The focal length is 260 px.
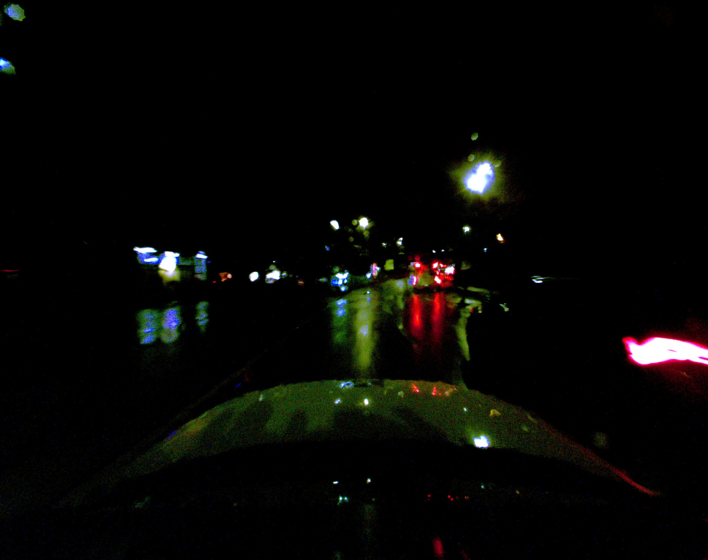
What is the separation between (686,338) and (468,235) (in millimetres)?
23786

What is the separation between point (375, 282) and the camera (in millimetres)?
77232

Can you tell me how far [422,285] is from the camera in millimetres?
28139

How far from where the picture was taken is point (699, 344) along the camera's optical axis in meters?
1.71

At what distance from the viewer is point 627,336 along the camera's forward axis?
211 centimetres

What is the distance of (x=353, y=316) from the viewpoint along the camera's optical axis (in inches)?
410

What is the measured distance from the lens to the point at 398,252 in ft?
249

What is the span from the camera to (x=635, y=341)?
2047mm

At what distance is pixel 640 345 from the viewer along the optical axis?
203 centimetres

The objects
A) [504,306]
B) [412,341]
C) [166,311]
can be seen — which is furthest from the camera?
[166,311]

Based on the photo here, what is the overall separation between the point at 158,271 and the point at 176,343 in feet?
126

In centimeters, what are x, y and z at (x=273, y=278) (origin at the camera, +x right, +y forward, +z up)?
(-1265, 3895, -3)

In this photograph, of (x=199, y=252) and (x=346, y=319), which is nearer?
(x=346, y=319)

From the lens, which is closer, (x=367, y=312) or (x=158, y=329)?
(x=158, y=329)

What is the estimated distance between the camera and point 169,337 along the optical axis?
22.3 feet

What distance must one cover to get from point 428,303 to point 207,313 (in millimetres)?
21537

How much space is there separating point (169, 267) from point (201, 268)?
676 centimetres

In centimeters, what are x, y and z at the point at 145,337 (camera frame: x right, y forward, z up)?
(-546, 677, -149)

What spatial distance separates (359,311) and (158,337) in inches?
282

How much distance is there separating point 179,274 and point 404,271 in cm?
5402

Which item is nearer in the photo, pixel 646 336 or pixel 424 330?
pixel 646 336

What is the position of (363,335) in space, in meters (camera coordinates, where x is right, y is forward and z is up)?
(0.11, 7.01, -1.50)

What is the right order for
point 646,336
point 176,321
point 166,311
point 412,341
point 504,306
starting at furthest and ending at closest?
point 166,311
point 176,321
point 412,341
point 504,306
point 646,336
